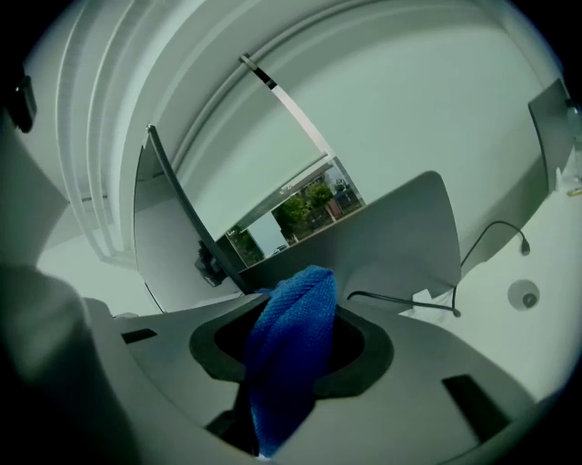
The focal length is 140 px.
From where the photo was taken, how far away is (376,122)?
0.326 meters

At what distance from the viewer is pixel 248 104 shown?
447 millimetres

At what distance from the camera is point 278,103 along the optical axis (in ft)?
1.343

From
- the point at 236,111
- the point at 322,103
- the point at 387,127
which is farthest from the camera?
the point at 236,111

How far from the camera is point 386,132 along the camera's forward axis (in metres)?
0.324

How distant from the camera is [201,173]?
25.09 inches

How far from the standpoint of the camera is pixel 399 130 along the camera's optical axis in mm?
306

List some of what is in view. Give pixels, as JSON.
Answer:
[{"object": "monitor", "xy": [183, 212]}, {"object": "cloth", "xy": [289, 364]}]

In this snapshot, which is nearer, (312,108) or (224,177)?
(312,108)

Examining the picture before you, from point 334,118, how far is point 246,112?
1.188 ft

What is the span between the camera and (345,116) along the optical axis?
0.355 metres

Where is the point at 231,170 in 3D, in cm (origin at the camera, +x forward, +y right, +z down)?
(56.3, -26.8, -26.4)

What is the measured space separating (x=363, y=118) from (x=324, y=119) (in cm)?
12.8

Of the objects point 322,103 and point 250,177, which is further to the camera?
point 250,177

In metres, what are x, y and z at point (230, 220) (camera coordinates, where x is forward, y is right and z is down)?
(0.642, -0.298, -0.043)

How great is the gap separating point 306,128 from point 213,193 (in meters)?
0.533

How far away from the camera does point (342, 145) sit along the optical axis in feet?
1.277

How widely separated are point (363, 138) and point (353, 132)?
38 millimetres
